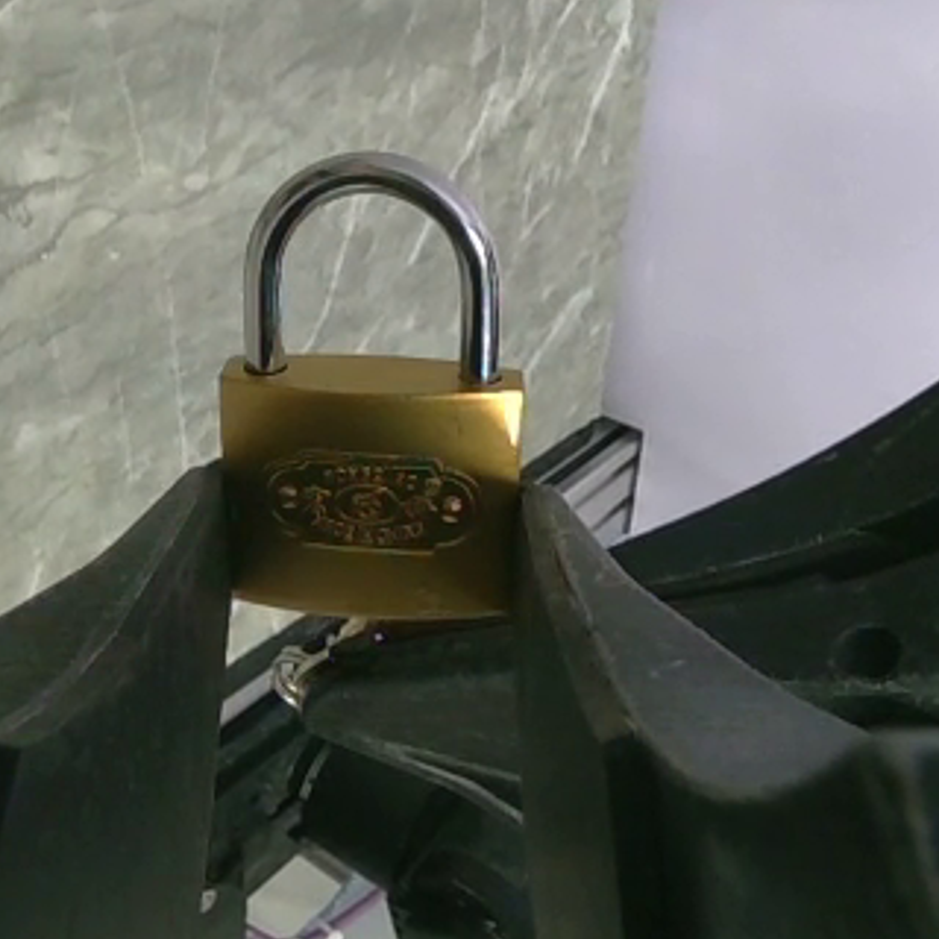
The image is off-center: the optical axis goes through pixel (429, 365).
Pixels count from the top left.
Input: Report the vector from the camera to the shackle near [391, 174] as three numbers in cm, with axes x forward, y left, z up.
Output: [13.1, 0.4, 2.2]
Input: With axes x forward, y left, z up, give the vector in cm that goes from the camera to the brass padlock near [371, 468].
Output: [13.7, 0.7, -1.2]
